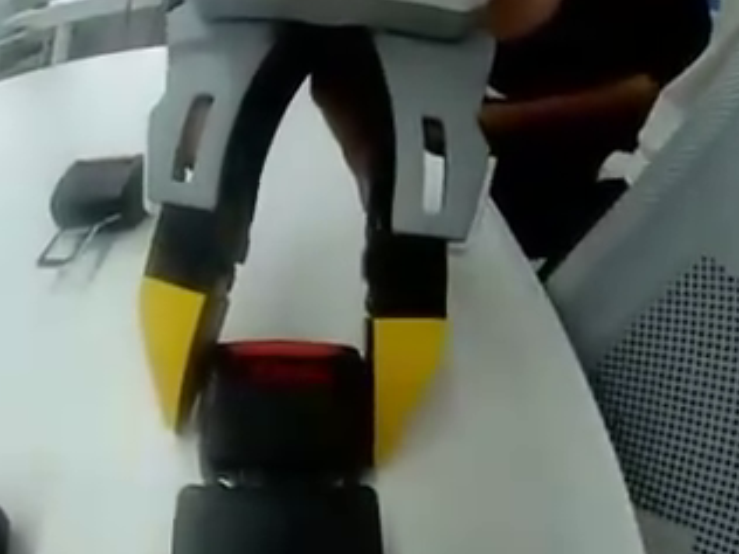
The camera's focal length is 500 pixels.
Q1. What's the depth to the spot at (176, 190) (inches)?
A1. approx. 5.3 in

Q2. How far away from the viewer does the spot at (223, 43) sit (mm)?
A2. approx. 132 mm

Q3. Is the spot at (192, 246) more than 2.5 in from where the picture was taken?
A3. yes

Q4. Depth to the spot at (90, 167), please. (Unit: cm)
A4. approx. 23.0 cm

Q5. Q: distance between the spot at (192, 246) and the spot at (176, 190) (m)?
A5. approx. 0.018 m

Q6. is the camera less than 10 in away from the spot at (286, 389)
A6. yes

